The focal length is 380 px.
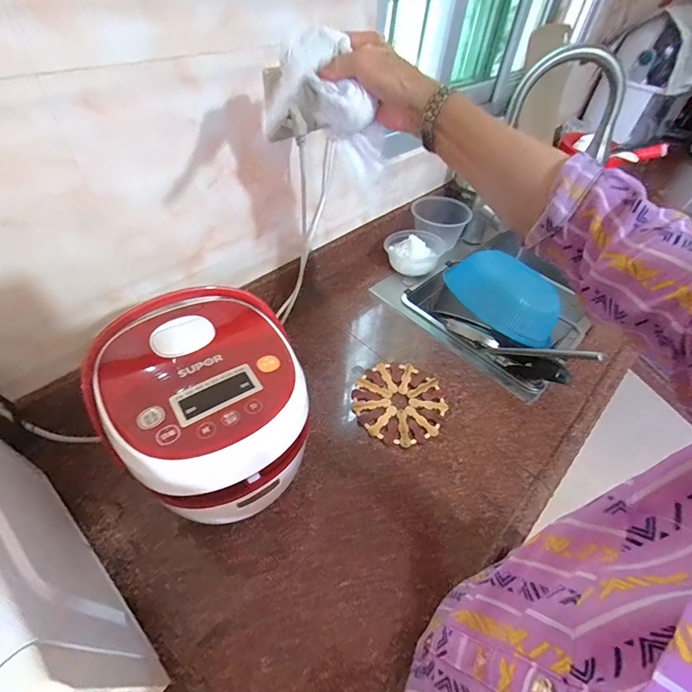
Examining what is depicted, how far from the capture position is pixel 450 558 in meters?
0.508

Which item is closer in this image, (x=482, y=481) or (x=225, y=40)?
(x=225, y=40)

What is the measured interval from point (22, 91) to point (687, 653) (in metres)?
0.589

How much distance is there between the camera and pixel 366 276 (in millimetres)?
866

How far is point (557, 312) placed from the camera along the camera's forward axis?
27.01 inches

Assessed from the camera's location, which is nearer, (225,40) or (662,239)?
(662,239)

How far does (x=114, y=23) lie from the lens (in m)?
0.372

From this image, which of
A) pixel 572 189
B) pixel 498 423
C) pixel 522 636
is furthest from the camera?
pixel 498 423

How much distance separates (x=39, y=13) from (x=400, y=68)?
318mm

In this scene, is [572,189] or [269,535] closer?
[572,189]

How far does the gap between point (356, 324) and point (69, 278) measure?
1.520 feet

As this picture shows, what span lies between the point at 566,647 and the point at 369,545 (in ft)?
1.137

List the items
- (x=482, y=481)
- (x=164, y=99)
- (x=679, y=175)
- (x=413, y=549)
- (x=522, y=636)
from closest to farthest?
(x=522, y=636) < (x=164, y=99) < (x=413, y=549) < (x=482, y=481) < (x=679, y=175)

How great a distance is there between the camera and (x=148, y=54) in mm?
402

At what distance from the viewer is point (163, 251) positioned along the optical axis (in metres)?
0.561

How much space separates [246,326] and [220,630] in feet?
1.147

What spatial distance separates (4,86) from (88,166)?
0.308 ft

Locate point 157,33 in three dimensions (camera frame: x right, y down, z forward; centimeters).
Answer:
(-19.3, -32.1, 39.6)

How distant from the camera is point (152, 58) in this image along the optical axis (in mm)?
406

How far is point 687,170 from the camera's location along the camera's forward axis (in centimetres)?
139.6

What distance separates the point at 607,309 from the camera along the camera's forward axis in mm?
276

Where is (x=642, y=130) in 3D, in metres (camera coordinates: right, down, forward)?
(1.117, -0.810, 1.395)

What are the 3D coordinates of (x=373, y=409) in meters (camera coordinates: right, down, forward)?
(0.047, 0.106, 0.643)
